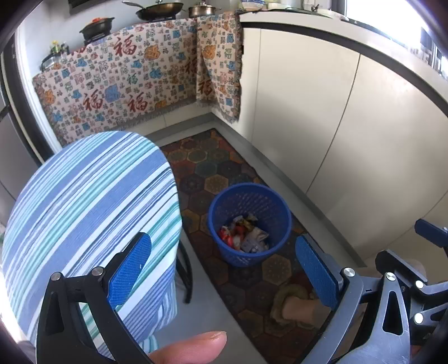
Prompt: The striped table located at <92, 202> or the surface at <225, 253>, farther from camera? Use a full sentence.
Response: Comparing how far the striped table located at <92, 202> and the surface at <225, 253> are from the camera, the farther is the surface at <225, 253>.

Prompt: Depth comparison between the surface at <294, 229> and the surface at <342, 210>: which is farther? Use a full sentence.
Response: Between the surface at <294, 229> and the surface at <342, 210>, the one lying at greater depth is the surface at <294, 229>.

Prompt: Could you check if the blue basket located at <249, 224> is closer to the camera than 32 cm? Reply YES or NO.
Response: NO

Prompt: Would the surface at <193, 82> be farther from the viewpoint than the surface at <313, 82>? Reply YES or NO.
Response: YES

